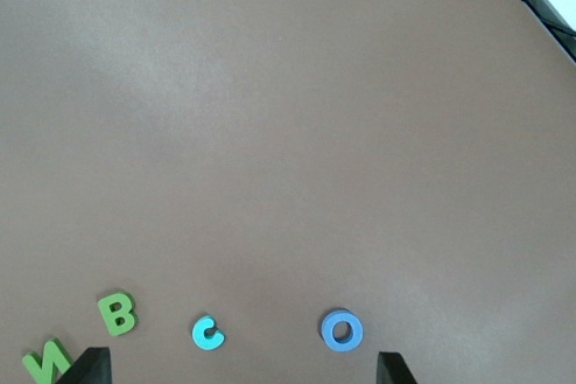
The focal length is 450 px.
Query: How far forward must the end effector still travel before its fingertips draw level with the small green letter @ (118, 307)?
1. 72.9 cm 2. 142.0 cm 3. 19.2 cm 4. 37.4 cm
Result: 3
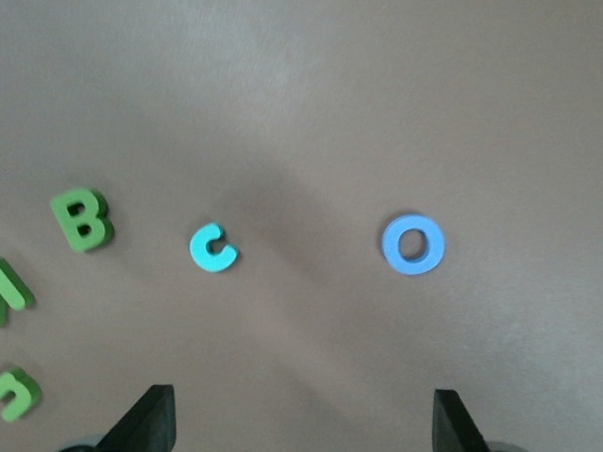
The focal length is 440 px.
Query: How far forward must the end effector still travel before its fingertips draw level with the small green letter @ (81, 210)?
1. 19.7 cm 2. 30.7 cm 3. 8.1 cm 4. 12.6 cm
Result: 3
